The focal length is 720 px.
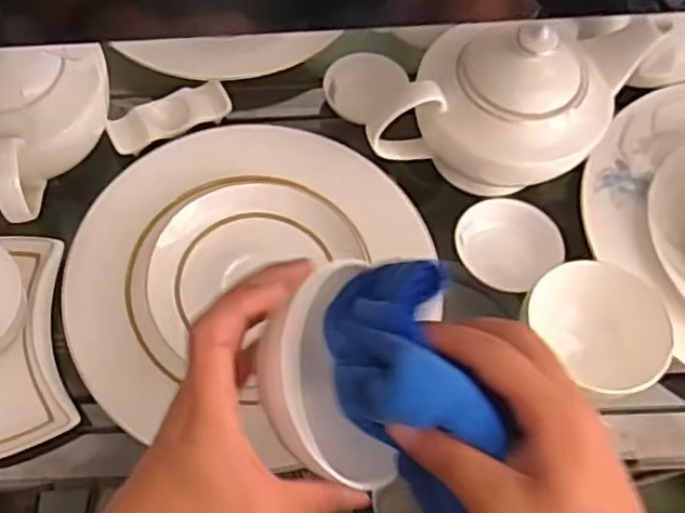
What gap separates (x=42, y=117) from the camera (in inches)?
18.81

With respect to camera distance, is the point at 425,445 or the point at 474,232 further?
the point at 474,232

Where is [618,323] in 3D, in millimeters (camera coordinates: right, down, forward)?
(174, 43, 506)

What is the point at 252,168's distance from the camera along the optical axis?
1.829 ft

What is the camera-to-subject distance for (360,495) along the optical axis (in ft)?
1.140

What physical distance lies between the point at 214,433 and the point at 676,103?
1.631 feet

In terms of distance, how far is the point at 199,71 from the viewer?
1.925 ft

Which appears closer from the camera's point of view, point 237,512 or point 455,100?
point 237,512

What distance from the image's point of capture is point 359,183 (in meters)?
0.553

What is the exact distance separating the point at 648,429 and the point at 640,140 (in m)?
0.224

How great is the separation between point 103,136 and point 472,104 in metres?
0.281

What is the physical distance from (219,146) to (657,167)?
1.083ft

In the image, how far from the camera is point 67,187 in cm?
54.8

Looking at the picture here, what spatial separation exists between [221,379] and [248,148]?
28.6 centimetres

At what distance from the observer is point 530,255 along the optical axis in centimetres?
54.9

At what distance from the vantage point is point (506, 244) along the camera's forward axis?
0.550 meters

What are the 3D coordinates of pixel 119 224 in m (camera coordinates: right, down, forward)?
(-0.171, -0.025, 0.521)

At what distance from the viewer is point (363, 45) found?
0.600m

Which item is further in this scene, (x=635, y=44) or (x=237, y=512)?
(x=635, y=44)

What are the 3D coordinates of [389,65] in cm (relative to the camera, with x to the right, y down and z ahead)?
(3.3, -15.7, 59.7)

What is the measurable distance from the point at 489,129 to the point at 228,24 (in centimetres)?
19.0
